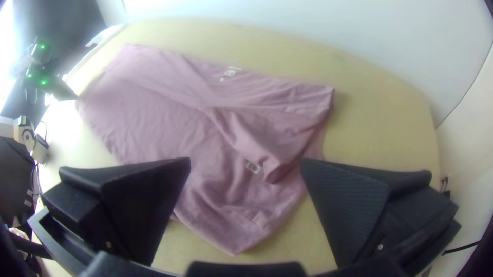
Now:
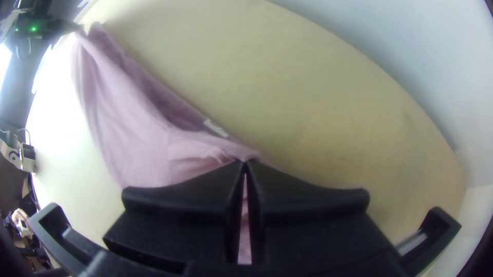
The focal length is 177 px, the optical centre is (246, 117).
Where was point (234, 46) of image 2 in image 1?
[235, 43]
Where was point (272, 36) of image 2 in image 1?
[253, 38]
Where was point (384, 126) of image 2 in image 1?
[323, 60]
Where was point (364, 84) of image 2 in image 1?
[305, 47]
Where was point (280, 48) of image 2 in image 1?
[258, 41]
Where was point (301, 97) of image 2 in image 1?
[273, 55]
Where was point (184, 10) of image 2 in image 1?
[200, 33]
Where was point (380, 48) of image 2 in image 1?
[317, 39]
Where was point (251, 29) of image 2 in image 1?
[242, 37]
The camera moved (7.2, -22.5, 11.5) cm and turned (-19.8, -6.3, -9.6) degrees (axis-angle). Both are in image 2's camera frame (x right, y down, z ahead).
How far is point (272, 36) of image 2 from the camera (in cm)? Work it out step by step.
Same point in image 1: (253, 38)
Lens distortion: too large to triangulate
Estimated depth ~ 21.5 cm
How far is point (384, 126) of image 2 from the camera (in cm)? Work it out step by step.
Same point in image 1: (323, 60)
Lens distortion: too large to triangulate
Estimated depth ~ 17.1 cm
